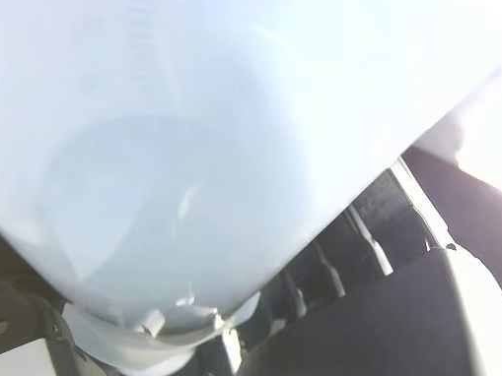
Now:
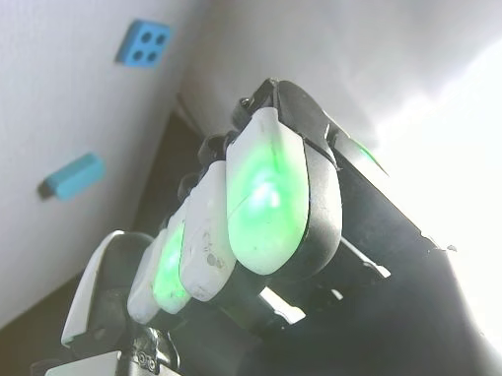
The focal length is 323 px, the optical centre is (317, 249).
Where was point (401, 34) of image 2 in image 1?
out of view
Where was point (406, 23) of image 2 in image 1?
out of view
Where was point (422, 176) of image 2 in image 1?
out of view
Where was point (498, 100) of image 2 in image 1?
out of view
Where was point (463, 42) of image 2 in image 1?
out of view
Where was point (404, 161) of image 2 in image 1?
out of view
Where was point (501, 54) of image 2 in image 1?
out of view
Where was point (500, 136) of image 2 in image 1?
out of view
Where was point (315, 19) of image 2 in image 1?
out of view
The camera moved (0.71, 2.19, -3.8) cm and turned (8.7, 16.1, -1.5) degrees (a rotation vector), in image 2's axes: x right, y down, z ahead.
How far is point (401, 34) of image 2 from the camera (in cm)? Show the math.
Match in image 1: out of view, so can't triangulate
Depth by eye ≈ 37.0 cm
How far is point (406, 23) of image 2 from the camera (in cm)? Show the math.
Match in image 1: out of view, so can't triangulate
Depth by eye ≈ 36.3 cm
